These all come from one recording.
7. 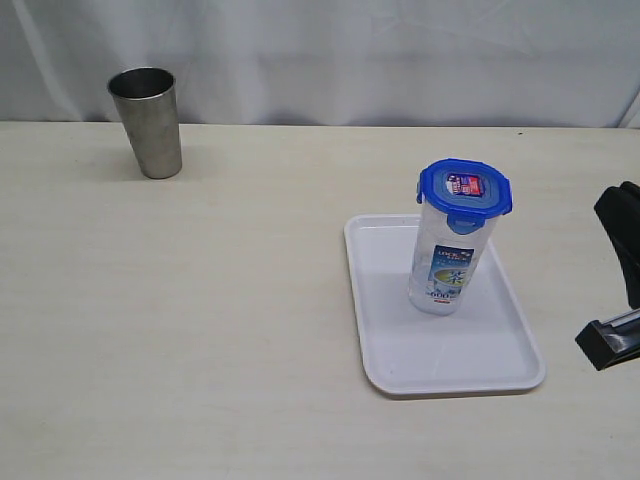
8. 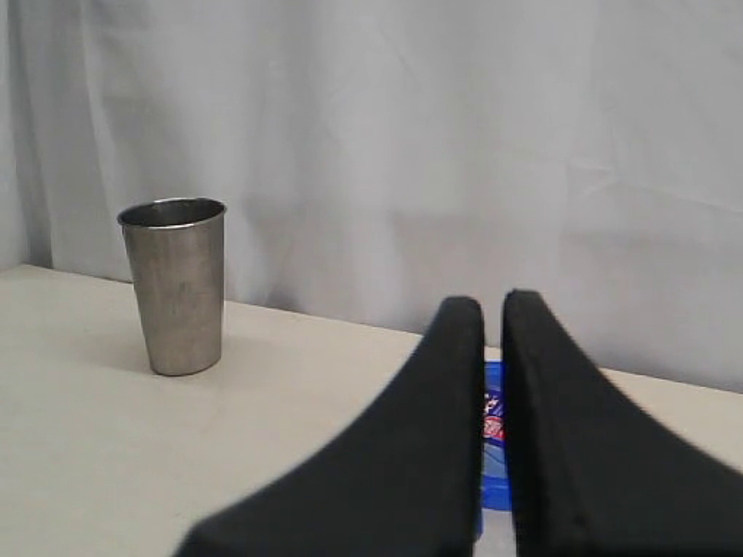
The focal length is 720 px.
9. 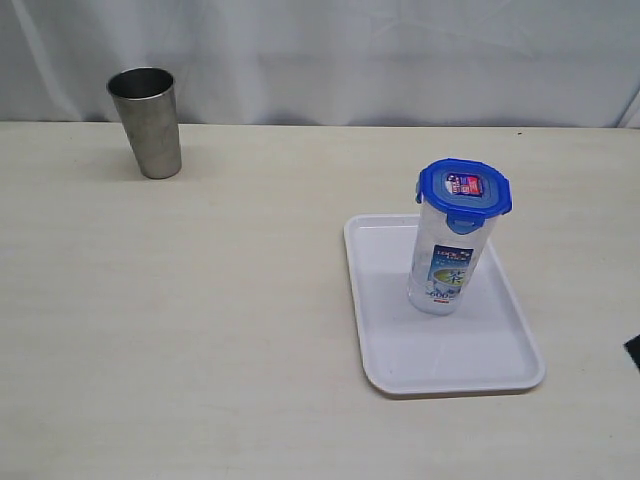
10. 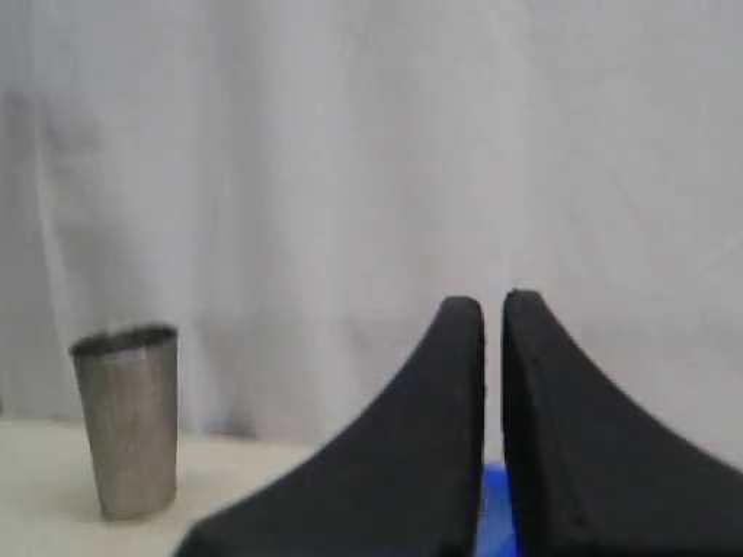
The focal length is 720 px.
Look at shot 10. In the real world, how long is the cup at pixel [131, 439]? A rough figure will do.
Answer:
~0.17 meters
